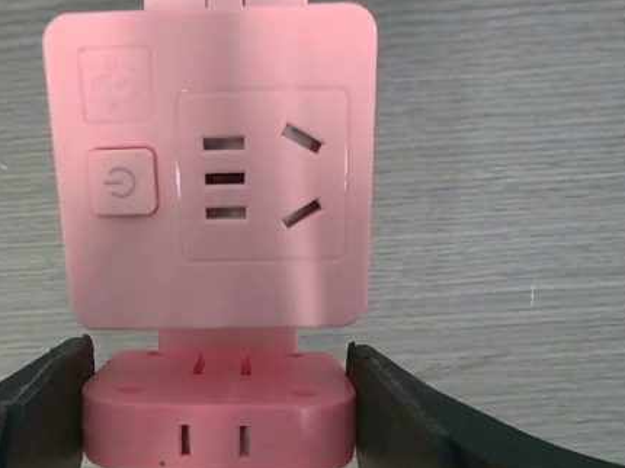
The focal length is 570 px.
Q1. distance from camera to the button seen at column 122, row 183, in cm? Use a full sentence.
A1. Relative to the camera, the button seen at column 122, row 183 sits at a depth of 11.1 cm.

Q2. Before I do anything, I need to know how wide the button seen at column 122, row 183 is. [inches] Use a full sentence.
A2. A gripper closing on the button seen at column 122, row 183 needs an opening of about 0.5 in.

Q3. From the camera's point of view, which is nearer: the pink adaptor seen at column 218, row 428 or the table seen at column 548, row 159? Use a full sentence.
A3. Comparing the pink adaptor seen at column 218, row 428 with the table seen at column 548, row 159, the nearer to the camera is the pink adaptor.

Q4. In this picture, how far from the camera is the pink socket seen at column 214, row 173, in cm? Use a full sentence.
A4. From the lens, the pink socket seen at column 214, row 173 is about 11.1 cm away.

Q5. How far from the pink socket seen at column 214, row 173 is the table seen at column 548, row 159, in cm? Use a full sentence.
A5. The vector from the table seen at column 548, row 159 to the pink socket seen at column 214, row 173 has a length of 13.9 cm.

